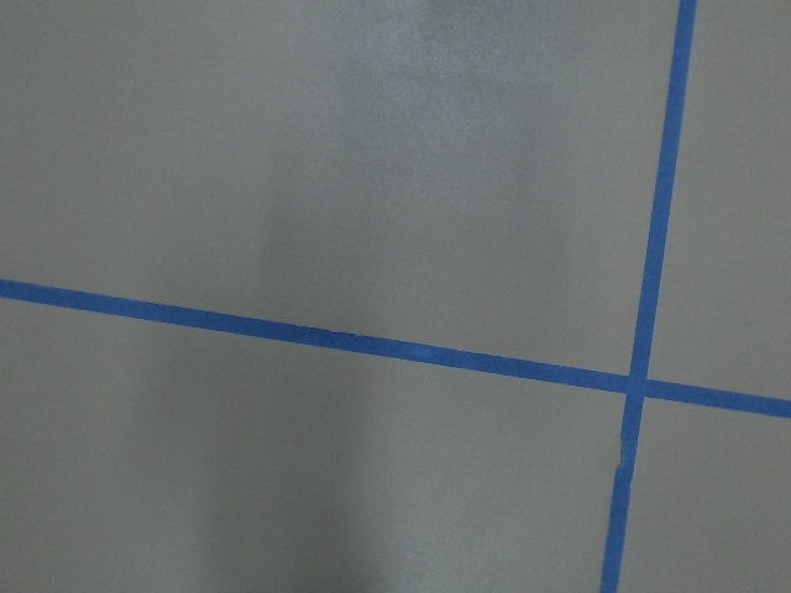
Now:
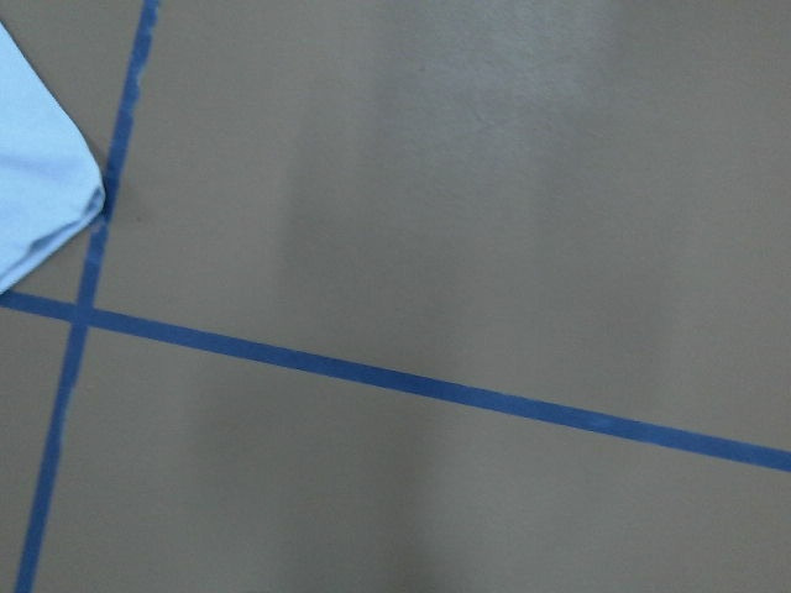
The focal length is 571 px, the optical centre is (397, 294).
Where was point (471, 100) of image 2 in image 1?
[308, 58]
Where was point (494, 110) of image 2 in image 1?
[331, 66]
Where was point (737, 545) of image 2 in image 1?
[566, 462]
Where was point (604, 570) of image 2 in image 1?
[447, 492]
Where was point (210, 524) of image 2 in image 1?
[71, 473]
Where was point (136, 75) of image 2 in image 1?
out of view
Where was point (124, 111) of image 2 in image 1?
out of view
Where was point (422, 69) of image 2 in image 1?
[260, 29]
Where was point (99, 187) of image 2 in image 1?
out of view
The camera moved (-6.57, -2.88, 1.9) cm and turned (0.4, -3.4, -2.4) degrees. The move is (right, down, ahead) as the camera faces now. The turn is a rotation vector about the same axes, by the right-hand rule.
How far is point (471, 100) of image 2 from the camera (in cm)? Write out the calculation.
In image 1: (308, 58)
Lens distortion: small
With the camera's turn undone = (308, 58) rotated by (-0.4, 3.4, 2.4) degrees = (352, 61)
Disparity in x = 352 - 471 = -119 px
Pixels from centre = 352 - 397 = -45 px
Depth = (focal length × move right - pixels from centre × move ahead) / disparity = (571 × (-6.57) - (-45) × 1.9) / (-119) = (-3751.47 - (-85.5)) / (-119) = -3665.97 / (-119) = 30.8 cm
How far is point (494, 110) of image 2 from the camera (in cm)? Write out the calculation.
In image 1: (331, 66)
Lens distortion: small
With the camera's turn undone = (331, 66) rotated by (-0.4, 3.4, 2.4) degrees = (375, 70)
Disparity in x = 375 - 494 = -119 px
Pixels from centre = 375 - 397 = -22 px
Depth = (focal length × move right - pixels from centre × move ahead) / disparity = (571 × (-6.57) - (-22) × 1.9) / (-119) = (-3751.47 - (-41.8)) / (-119) = -3709.67 / (-119) = 31.2 cm
